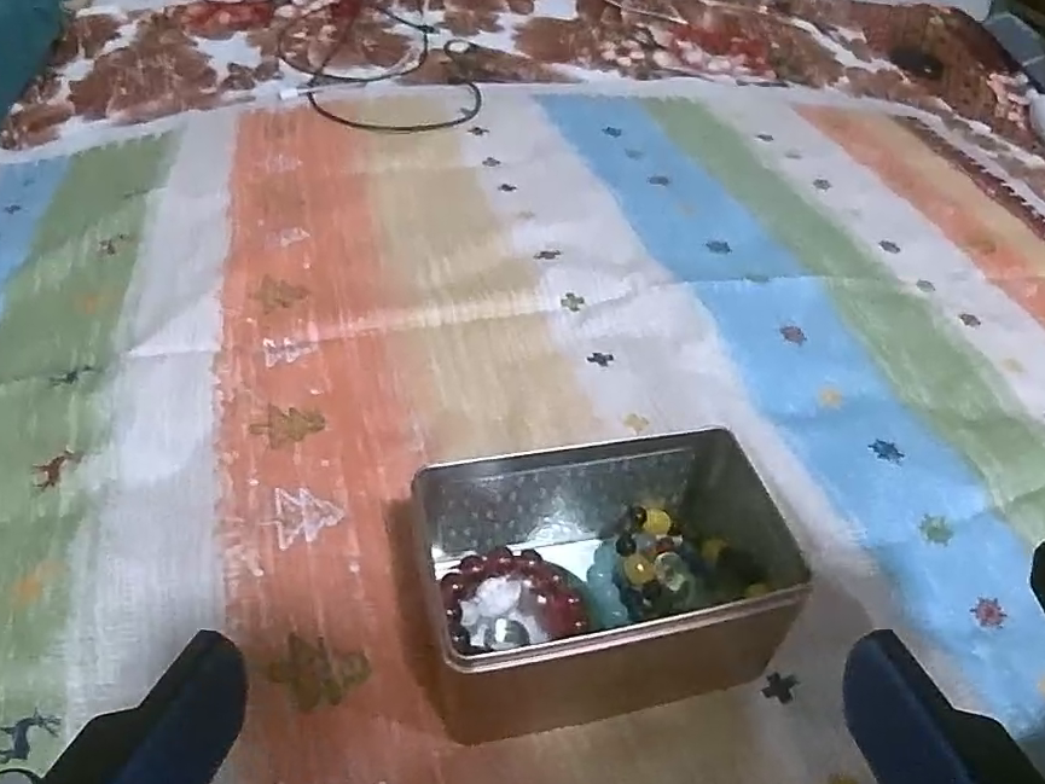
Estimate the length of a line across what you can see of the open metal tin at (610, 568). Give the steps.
Actual span: about 11.2 cm
Opposite edges: (592, 445), (632, 711)
Span in the image = sqrt((632 - 592)^2 + (711 - 445)^2) = 269 px
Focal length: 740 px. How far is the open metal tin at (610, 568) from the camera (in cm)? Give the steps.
Depth = focal length * actual span / span in the image = 740 * 11.2 / 269 = 30.8 cm
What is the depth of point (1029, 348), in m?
0.520
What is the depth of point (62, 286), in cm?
46.1
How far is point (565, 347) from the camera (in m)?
0.456
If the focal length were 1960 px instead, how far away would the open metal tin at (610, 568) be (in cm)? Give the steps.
Depth = focal length * actual span / span in the image = 1960 * 11.2 / 269 = 81.6 cm
